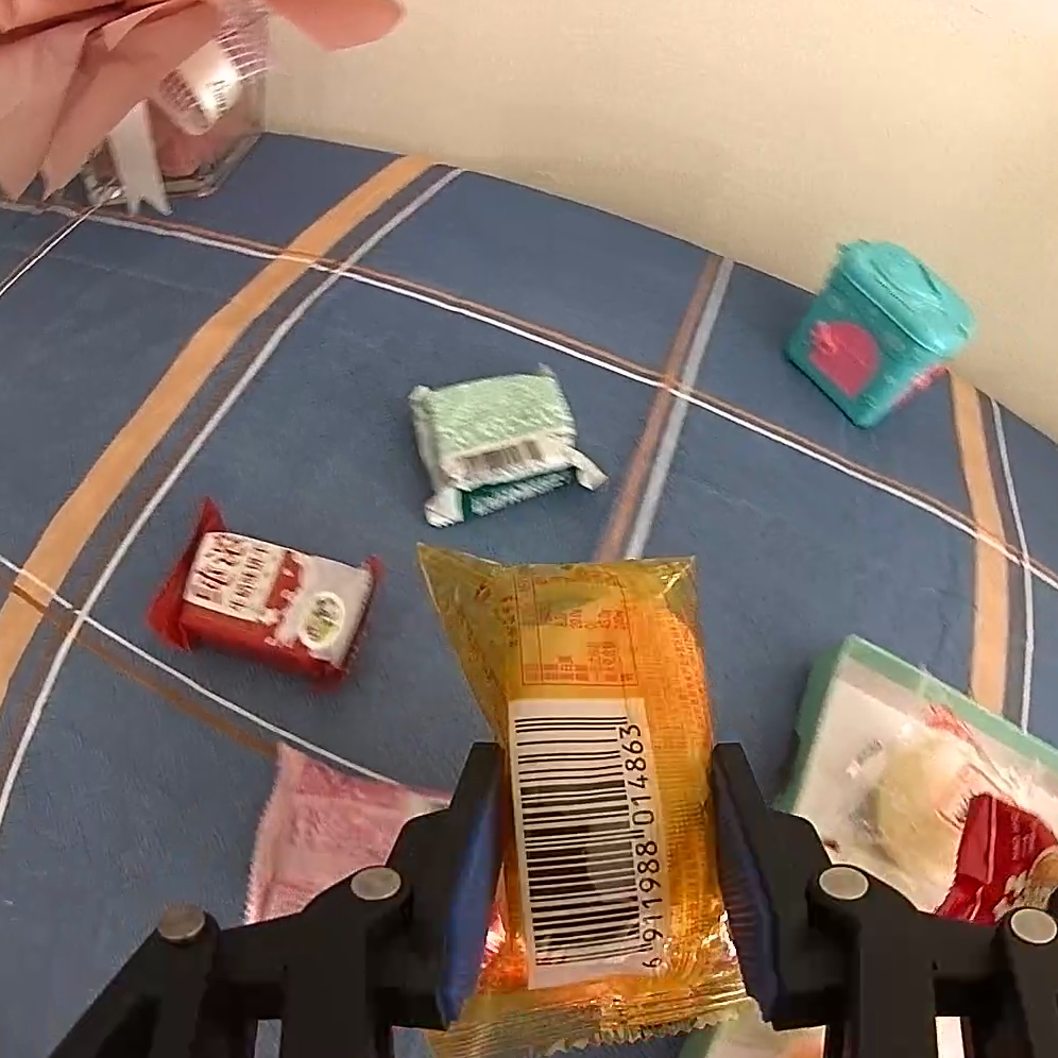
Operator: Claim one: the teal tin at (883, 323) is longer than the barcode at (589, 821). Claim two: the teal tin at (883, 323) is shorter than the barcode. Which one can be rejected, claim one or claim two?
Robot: claim two
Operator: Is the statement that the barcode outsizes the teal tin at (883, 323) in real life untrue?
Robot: yes
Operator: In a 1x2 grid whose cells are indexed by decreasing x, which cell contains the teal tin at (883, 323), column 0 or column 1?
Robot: column 0
